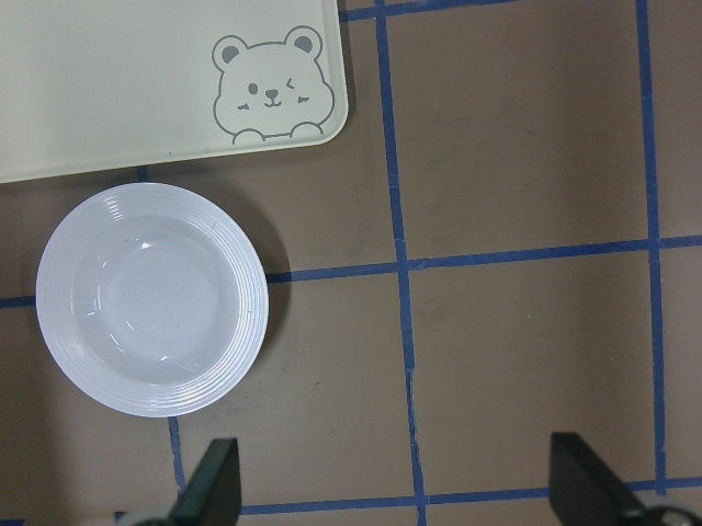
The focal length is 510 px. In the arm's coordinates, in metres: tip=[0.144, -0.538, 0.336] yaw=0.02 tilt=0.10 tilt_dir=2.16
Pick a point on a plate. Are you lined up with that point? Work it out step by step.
Plate: pixel (151, 293)
Going straight down, the gripper lands at: (385, 311)
Error right in the image ≈ -0.230 m
Error up in the image ≈ 0.022 m
Image right, in the arm's axes = (cos(yaw), sin(yaw)) = (cos(0.02), sin(0.02)) = (1.000, 0.020)
Image up, in the arm's axes = (-sin(yaw), cos(yaw)) = (-0.020, 1.000)
Move = error right · image right + error up · image up = -0.230 · (1.000, 0.020) + 0.022 · (-0.020, 1.000) = (-0.230, 0.017) m
Goal = tip + move = (0.144, -0.538) + (-0.230, 0.017) = (-0.086, -0.521) m
Length of the move = √((-0.230)² + 0.017²) = 0.231 m
Lined up (within 0.02 m)? 0.231 ≥ 0.02, so no
